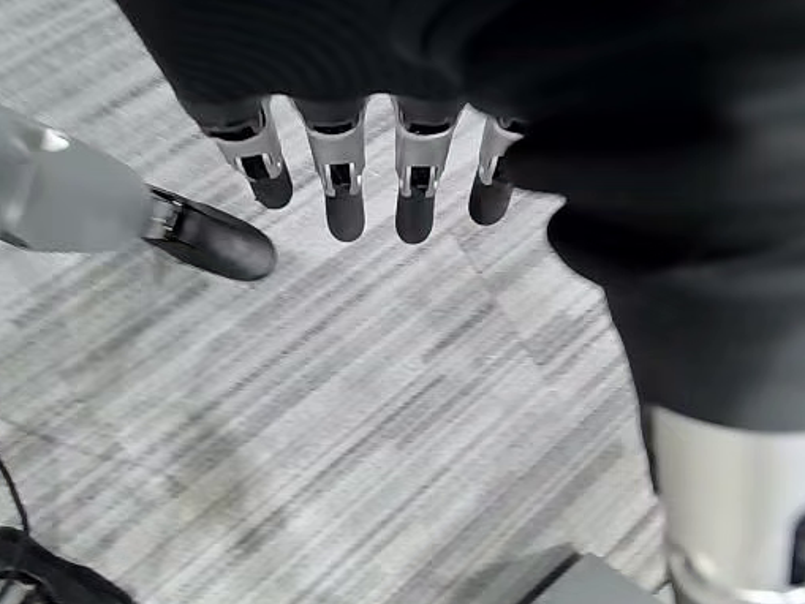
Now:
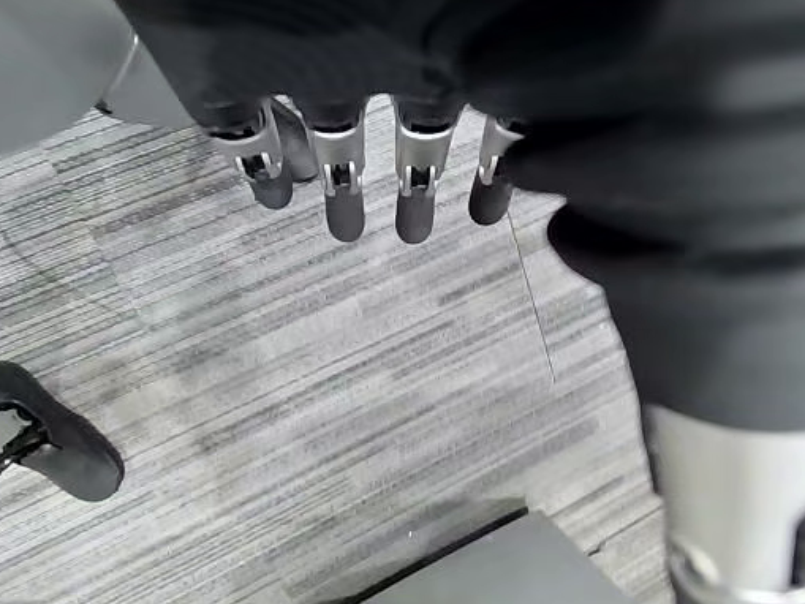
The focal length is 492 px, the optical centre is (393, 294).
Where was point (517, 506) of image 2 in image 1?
[567, 554]
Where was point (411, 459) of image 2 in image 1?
[439, 530]
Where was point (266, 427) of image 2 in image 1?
[278, 533]
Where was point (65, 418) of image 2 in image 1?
[67, 572]
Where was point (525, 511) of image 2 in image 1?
[576, 557]
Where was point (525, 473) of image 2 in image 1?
[565, 515]
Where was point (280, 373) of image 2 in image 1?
[280, 472]
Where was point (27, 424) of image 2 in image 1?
[30, 588]
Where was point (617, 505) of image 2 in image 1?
hidden
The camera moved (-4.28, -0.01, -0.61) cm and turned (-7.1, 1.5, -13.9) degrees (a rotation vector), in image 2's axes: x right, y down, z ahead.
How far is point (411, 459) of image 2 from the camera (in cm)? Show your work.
Same point in image 1: (439, 530)
Lens distortion: small
Without the rotation = (439, 530) rotated by (7.1, -1.5, 13.9) degrees = (376, 462)
Disparity in x = 376 - 411 = -35 px
Pixels from centre = 376 - 393 = -17 px
Depth = (focal length * move right - pixels from centre * move ahead) / disparity = (492 * (-4.28) - (-17) * (-0.61)) / (-35) = (-2105.76 - 10.37) / (-35) = -2116.13 / (-35) = 60.5 cm
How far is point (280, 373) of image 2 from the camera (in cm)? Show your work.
Same point in image 1: (280, 472)
Lens distortion: small
Without the rotation = (280, 472) rotated by (7.1, -1.5, 13.9) degrees = (239, 375)
Disparity in x = 239 - 280 = -41 px
Pixels from centre = 239 - 393 = -154 px
Depth = (focal length * move right - pixels from centre * move ahead) / disparity = (492 * (-4.28) - (-154) * (-0.61)) / (-41) = (-2105.76 - 93.94) / (-41) = -2199.7 / (-41) = 53.7 cm
